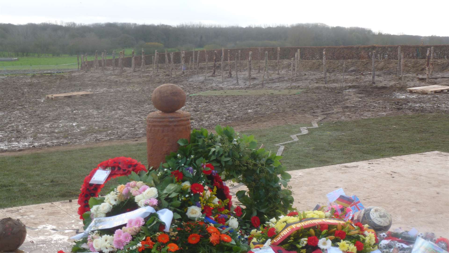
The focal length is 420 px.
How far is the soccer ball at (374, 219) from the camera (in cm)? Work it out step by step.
Opposite edges: (360, 211), (390, 228)
Real size ≈ 28.0 cm
Size in the image = √((390 - 360)² + (228 - 211)²) = 34 px
Depth = focal length · real size / size in the image = 420 · 28.0 / 34 = 345.9 cm
